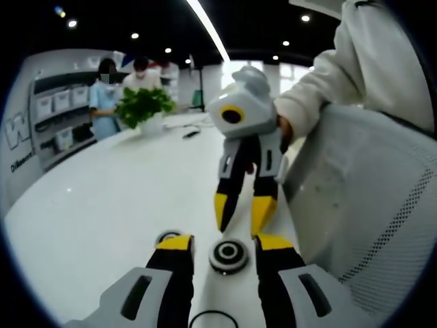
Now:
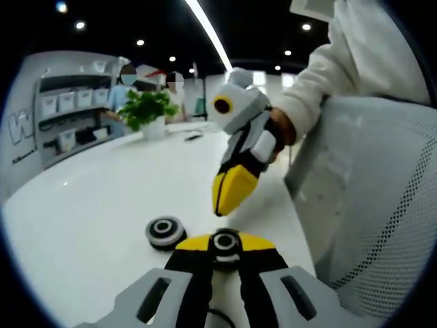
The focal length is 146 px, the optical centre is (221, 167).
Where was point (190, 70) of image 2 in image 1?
[186, 61]
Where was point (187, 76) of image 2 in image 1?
[183, 67]
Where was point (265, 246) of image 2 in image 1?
on the gripper
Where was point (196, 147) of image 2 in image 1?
[194, 145]
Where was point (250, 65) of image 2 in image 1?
[248, 55]
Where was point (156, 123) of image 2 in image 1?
[153, 119]
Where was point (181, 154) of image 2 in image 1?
[180, 154]
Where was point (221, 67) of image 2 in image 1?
[218, 58]
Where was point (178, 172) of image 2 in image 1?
[178, 176]
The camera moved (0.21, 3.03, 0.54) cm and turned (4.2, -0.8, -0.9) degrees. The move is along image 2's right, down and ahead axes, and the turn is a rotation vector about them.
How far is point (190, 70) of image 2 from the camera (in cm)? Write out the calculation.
Match in image 1: (186, 61)
Lens distortion: too large to triangulate
Depth: about 436.7 cm
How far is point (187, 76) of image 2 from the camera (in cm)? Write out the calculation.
Match in image 1: (183, 67)
Lens distortion: too large to triangulate
Depth: about 455.9 cm
